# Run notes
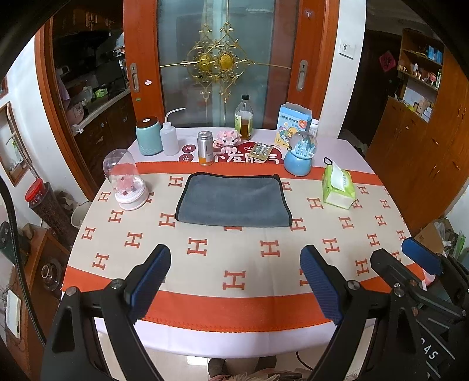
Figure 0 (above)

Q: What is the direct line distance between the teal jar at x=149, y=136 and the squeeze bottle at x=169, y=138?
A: 3.3 inches
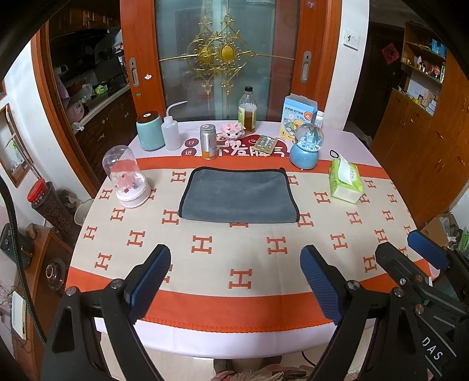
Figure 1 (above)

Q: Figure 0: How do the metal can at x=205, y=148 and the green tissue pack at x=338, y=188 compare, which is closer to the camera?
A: the green tissue pack
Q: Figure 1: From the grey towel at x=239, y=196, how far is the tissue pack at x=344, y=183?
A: 12.4 inches
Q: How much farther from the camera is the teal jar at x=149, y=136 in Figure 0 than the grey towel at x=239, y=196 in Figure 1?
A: 4.5 inches
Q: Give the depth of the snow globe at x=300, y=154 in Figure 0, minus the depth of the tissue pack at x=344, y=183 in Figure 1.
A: 4.0 inches
